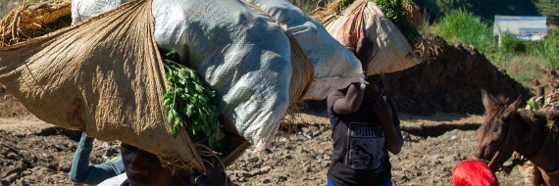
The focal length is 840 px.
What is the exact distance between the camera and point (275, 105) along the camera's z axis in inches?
76.9

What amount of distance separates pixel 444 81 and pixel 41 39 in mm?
13646

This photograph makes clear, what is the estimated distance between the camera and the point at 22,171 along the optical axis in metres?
7.65

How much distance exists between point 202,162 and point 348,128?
2.37 meters

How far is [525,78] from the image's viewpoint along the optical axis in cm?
1918

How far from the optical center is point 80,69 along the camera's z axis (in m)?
2.06

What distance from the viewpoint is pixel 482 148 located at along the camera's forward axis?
5.85 metres

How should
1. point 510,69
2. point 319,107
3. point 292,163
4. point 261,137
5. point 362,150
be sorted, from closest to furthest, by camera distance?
point 261,137 < point 362,150 < point 292,163 < point 319,107 < point 510,69

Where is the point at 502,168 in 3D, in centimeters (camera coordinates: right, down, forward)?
(169, 58, 629)

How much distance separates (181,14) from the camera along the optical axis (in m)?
2.02

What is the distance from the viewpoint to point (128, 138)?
2.07m

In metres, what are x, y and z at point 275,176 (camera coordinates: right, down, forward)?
(-0.04, 0.81, 8.12)

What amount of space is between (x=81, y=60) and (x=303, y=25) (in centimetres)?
58

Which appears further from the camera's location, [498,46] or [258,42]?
[498,46]

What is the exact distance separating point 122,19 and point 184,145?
0.36 m

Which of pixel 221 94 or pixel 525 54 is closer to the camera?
pixel 221 94

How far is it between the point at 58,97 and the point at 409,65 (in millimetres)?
2733

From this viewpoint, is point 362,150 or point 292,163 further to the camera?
point 292,163

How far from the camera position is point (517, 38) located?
24616 mm

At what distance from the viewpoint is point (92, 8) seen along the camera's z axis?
2156 mm

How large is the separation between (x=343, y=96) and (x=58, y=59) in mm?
2368

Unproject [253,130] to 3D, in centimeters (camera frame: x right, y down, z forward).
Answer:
(-6, 9, 196)

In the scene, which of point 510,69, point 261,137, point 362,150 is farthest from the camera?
point 510,69
